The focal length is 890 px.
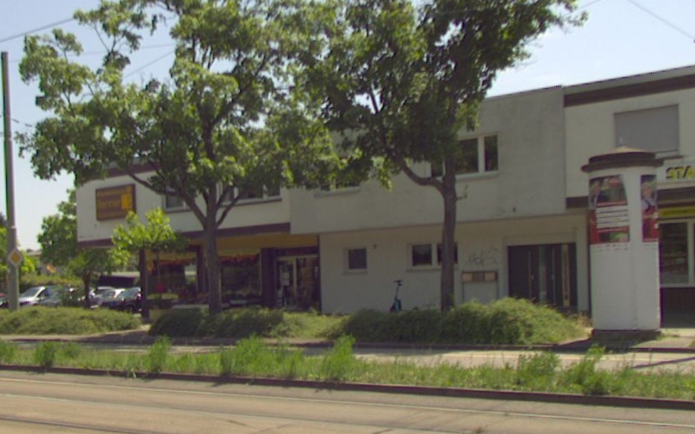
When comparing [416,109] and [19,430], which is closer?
[19,430]

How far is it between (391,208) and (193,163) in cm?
782

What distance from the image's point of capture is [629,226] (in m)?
21.0

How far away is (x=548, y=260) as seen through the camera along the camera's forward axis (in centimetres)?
3149

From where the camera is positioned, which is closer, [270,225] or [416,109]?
[416,109]

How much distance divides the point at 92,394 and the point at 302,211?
2110 cm

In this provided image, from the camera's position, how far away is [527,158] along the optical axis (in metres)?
29.4

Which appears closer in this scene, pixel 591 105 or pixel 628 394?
pixel 628 394

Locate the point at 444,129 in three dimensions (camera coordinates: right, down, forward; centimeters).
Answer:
(249, -224, 2524)

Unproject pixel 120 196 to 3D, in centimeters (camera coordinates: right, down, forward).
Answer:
(-994, -93, 3842)

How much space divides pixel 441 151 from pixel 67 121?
10577 mm

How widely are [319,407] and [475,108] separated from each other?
18331 mm

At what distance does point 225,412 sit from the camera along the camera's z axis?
10.5 meters

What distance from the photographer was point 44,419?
33.2 ft

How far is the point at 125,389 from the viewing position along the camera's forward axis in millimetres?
13434

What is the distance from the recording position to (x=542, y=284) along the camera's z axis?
3159 centimetres

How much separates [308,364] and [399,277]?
20245mm

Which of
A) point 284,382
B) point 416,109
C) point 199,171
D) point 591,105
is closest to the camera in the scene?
point 284,382

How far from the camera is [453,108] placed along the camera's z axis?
23.9m

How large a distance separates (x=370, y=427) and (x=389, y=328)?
541 inches

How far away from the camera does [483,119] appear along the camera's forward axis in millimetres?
30119

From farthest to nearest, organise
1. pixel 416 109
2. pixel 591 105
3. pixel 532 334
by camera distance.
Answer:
pixel 591 105, pixel 416 109, pixel 532 334

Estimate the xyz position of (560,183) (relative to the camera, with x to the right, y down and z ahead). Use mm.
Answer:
(6266, -917, 28888)
